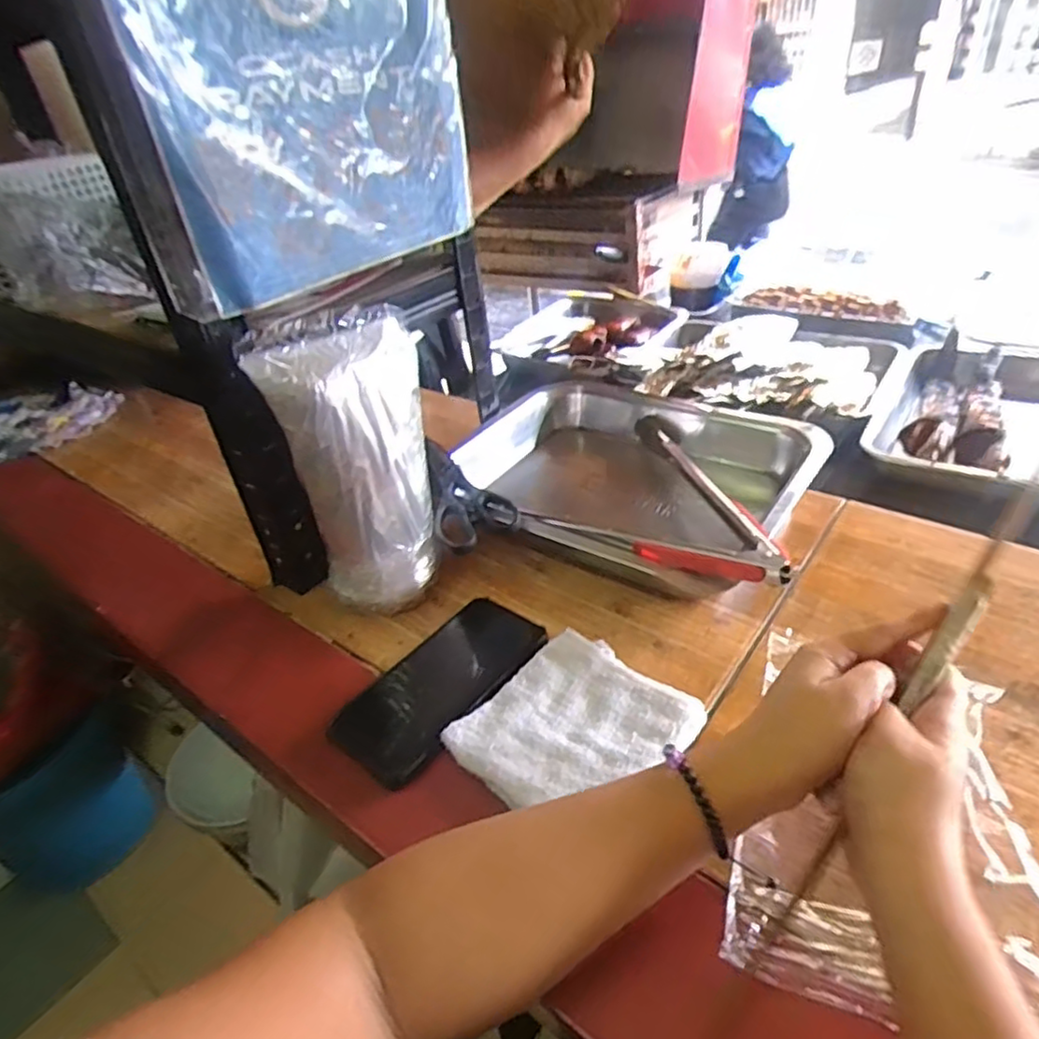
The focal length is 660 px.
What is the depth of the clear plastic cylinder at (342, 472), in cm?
51.5
